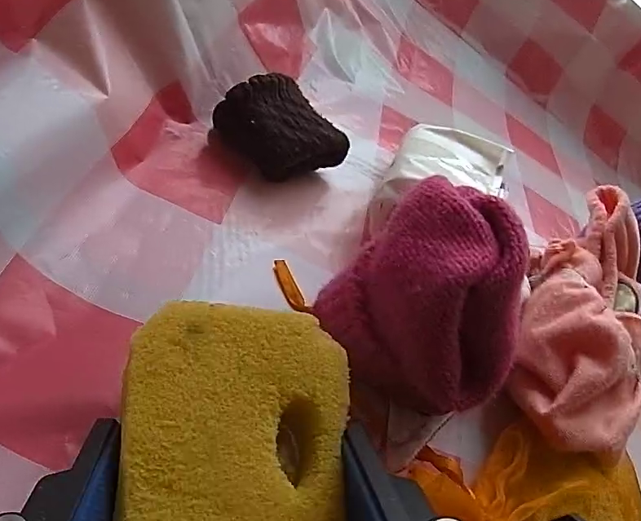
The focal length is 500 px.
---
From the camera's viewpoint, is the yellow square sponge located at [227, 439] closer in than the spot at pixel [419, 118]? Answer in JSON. {"value": true}
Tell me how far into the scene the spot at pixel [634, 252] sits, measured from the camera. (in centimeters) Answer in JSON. {"value_cm": 21.6}
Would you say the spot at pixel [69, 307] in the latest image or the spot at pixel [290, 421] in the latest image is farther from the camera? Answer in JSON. {"value": "spot at pixel [69, 307] in the latest image"}
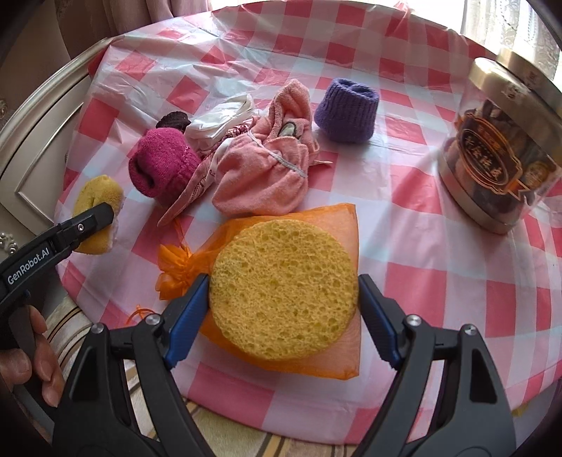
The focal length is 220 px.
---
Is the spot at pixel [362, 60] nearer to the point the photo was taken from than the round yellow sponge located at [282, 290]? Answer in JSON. {"value": false}
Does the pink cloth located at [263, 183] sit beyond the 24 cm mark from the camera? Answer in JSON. {"value": false}
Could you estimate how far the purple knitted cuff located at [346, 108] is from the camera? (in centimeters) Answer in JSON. {"value_cm": 18.6}
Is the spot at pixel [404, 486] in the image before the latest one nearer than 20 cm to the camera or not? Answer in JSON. {"value": true}
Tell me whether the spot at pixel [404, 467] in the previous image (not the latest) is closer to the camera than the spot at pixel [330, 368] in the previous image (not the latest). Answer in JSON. {"value": false}
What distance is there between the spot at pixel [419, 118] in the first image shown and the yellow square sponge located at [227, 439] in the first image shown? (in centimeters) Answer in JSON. {"value_cm": 27.6}
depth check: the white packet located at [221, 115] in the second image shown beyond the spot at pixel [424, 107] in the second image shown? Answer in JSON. {"value": false}
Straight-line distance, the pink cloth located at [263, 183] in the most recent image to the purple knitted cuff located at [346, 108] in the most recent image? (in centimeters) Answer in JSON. {"value_cm": 11.7}
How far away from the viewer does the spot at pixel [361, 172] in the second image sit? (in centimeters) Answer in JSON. {"value_cm": 19.9}
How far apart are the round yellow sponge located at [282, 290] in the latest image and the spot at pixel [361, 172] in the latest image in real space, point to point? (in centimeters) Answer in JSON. {"value_cm": 14.8}
